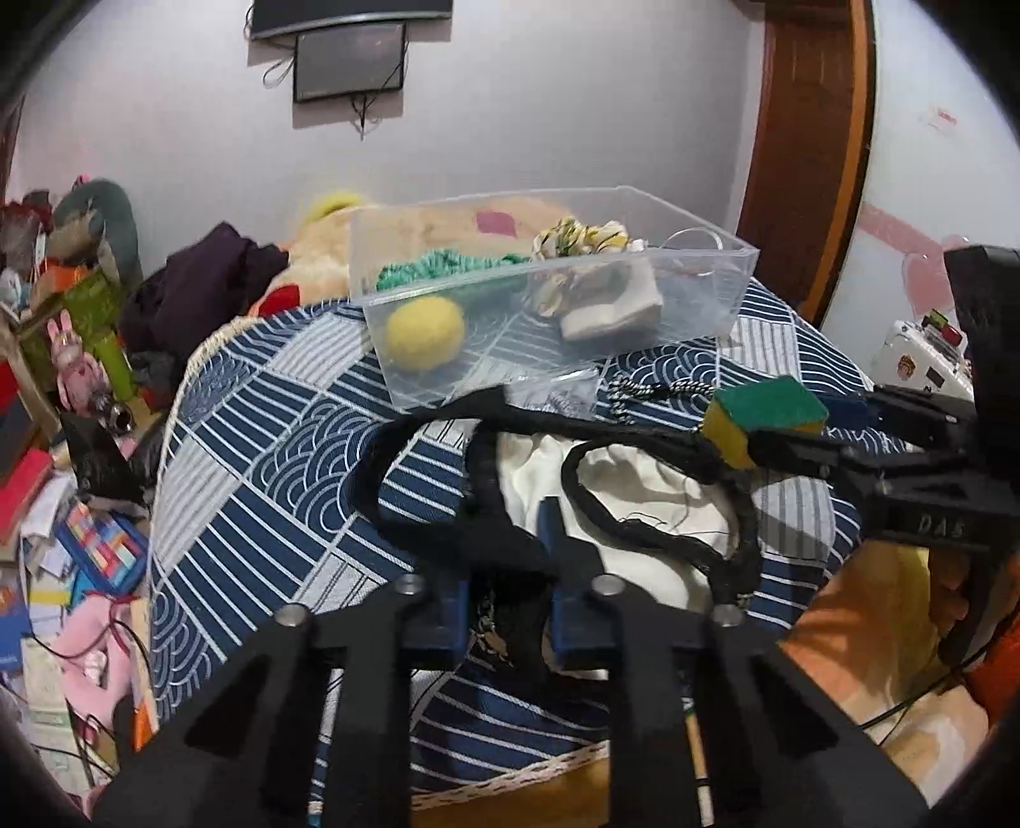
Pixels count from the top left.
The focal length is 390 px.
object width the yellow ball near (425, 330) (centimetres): 4
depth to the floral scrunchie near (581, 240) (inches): 10
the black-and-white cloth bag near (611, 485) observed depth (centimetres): 14
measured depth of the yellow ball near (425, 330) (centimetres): 18
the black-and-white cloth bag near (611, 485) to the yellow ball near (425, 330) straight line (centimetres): 11
